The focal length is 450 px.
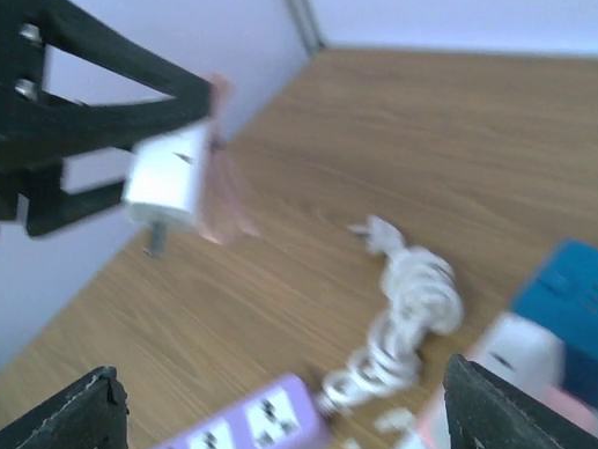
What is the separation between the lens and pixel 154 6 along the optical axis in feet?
1.89

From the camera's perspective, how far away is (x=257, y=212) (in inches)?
20.74

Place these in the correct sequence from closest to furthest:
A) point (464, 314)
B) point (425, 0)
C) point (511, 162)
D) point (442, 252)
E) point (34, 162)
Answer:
point (34, 162), point (464, 314), point (442, 252), point (511, 162), point (425, 0)

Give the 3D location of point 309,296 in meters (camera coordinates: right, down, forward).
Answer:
(0.009, 0.067, 0.419)

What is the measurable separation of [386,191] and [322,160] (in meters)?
0.11

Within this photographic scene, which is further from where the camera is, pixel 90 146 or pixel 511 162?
pixel 511 162

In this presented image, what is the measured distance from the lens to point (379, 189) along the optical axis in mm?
476

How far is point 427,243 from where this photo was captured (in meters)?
0.41

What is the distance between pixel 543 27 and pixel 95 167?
0.56 meters

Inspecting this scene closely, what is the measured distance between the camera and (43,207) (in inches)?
7.37

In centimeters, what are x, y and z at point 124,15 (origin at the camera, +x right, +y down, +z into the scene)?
(-21.6, -25.8, 55.5)

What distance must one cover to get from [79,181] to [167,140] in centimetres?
46.4

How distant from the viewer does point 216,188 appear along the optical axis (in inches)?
7.62

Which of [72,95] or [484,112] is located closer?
[484,112]

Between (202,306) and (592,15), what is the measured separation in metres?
0.51

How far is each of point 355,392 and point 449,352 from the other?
0.252ft

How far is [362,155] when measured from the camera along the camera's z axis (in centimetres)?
52.3

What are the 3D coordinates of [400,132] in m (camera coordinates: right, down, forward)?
(0.116, -0.105, 0.523)

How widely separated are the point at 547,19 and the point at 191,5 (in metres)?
0.44

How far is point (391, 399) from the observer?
1.078 ft

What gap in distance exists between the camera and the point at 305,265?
44.5 cm

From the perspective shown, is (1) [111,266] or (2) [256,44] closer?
(1) [111,266]

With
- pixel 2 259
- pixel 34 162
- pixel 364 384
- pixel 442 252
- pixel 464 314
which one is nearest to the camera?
pixel 34 162
